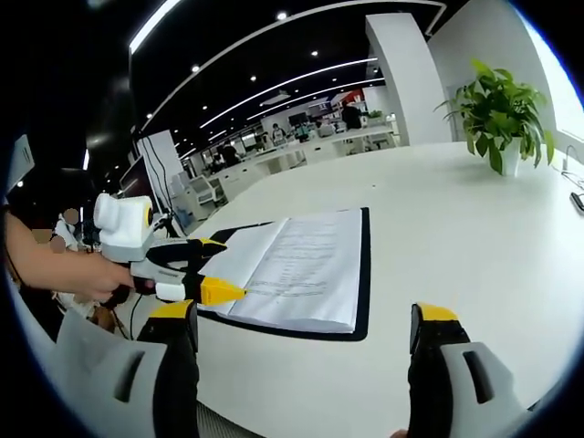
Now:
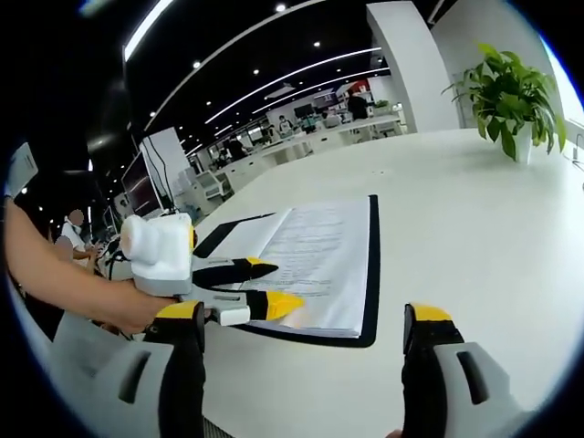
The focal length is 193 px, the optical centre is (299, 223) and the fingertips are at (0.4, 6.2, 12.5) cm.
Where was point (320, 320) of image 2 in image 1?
[315, 316]
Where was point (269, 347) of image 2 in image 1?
[266, 342]
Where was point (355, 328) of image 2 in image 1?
[349, 324]
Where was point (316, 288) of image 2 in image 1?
[312, 289]
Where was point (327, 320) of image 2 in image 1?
[322, 317]
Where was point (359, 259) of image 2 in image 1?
[352, 265]
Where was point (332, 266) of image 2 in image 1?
[328, 271]
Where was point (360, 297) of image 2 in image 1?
[353, 295]
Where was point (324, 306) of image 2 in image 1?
[319, 304]
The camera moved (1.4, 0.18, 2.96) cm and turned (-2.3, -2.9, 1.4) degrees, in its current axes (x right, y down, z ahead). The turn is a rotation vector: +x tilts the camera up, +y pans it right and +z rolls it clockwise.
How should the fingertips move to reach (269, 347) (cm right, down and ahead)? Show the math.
In image 1: (266, 342)
Lens distortion: too large to triangulate
Depth by eye ≈ 17.9 cm
Right of the camera ≈ -3.3 cm
Down from the camera ≈ 13.6 cm
Offset = (right, down, depth) - fingertips = (-3.3, 13.6, 17.9) - (0.4, 6.2, 12.5) = (-3.7, 7.4, 5.4) cm
If I closed now, would that point be between the fingertips? no
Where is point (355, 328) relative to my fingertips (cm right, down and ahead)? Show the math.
In image 1: (349, 324)
Lens distortion: large, but it mostly cancels out here
Without the rotation = (349, 324) rotated by (2.3, 2.9, -1.4) degrees = (361, 314)
Disparity in y = 314 - 328 = -14 px
Pixels from centre = 314 - 223 = 91 px
Depth = (focal length × move down - pixels from centre × move ahead) / disparity = (193 × 0.18 - 91 × 2.96) / (-14) = (34.74 - 269.36) / (-14) = -234.62 / (-14) = 16.8 cm
Right of the camera ≈ 5.6 cm
Down from the camera ≈ 10.7 cm
Offset = (right, down, depth) - fingertips = (5.6, 10.7, 16.8) - (0.4, 6.2, 12.5) = (5.2, 4.5, 4.3) cm
If I closed now, would that point be between the fingertips? no
